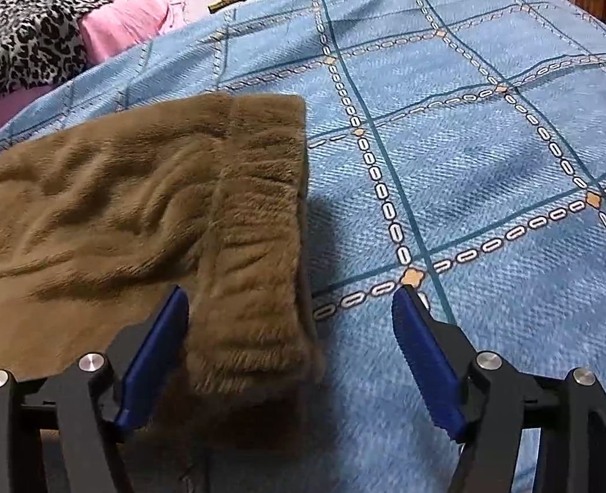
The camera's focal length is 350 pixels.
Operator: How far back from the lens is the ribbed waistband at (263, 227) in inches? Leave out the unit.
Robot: 5.2
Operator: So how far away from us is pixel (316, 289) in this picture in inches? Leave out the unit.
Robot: 7.4
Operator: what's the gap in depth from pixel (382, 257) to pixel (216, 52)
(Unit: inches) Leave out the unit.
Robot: 7.1
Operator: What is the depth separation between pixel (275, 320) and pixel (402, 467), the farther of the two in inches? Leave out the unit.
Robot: 0.9
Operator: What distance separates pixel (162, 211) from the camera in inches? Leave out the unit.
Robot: 5.9
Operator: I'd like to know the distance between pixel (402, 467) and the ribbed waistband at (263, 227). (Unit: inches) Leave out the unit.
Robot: 4.6
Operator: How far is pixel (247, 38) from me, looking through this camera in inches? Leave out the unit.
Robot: 14.6
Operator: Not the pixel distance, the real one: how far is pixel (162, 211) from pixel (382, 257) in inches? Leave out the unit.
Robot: 4.5
